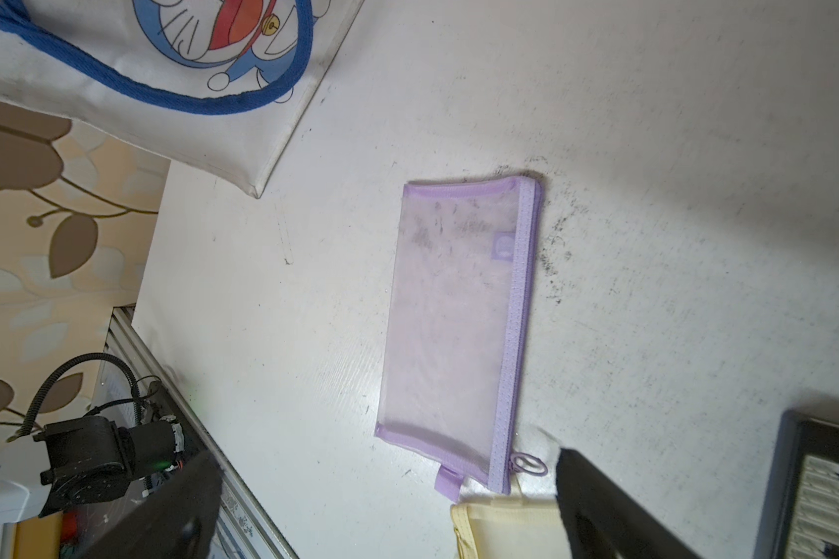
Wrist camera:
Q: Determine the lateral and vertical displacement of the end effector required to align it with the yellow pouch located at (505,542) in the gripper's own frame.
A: Right 8.9 cm and down 17.8 cm
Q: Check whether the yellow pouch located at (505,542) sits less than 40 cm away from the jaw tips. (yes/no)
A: Yes
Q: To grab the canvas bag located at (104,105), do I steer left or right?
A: Left
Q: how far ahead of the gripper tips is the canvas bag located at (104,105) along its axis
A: About 24.6 cm
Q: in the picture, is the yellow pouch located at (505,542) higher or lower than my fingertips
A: Lower
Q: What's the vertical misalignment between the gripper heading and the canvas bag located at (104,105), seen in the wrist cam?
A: Up 8.8 cm
